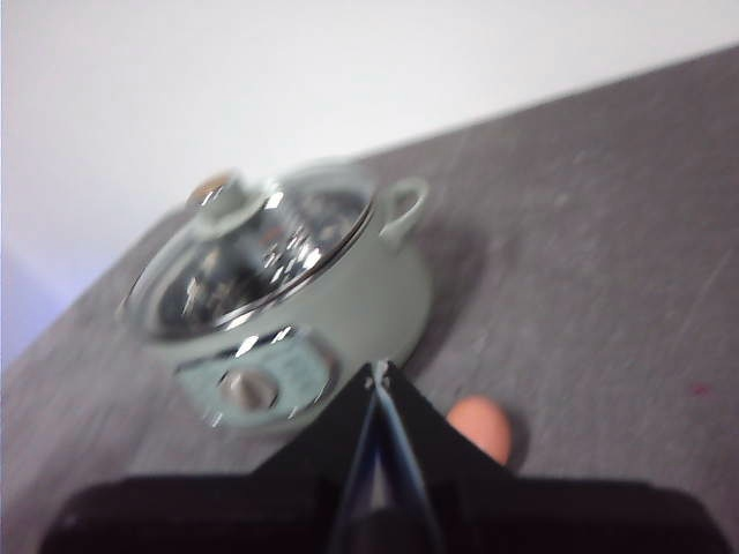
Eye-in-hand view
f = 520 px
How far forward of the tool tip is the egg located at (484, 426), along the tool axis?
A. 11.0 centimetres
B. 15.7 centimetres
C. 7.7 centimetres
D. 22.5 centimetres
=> B
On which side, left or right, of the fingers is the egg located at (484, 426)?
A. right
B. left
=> A
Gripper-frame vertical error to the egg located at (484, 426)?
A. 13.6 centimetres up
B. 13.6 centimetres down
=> B
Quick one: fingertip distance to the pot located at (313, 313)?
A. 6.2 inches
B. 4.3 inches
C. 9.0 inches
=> C
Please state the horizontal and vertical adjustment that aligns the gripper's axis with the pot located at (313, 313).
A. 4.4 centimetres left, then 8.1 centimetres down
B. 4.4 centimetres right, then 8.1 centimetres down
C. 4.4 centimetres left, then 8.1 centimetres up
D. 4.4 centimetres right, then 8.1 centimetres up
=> A
